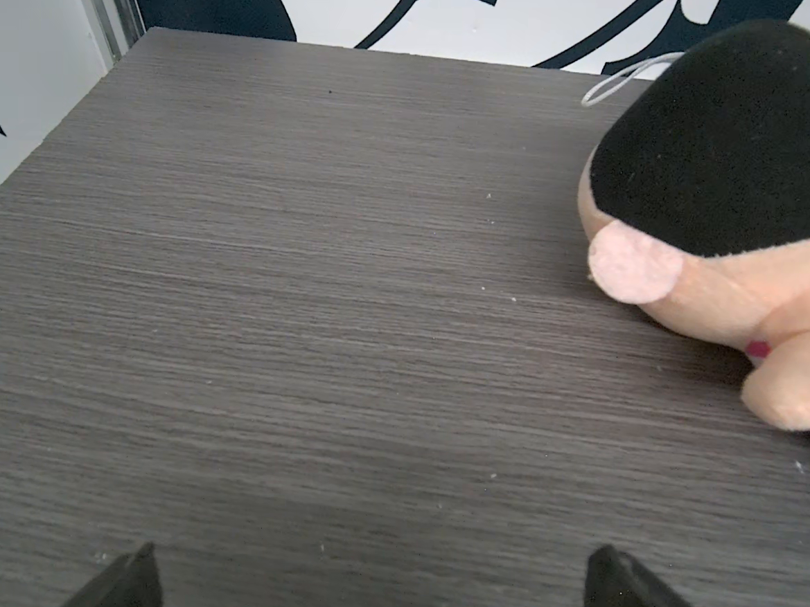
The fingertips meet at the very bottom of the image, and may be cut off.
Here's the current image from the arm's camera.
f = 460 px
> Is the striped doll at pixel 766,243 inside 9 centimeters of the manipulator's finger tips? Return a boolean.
false
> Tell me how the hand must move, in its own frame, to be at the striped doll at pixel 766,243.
right 13.0 centimeters, up 4.1 centimeters, forward 8.1 centimeters
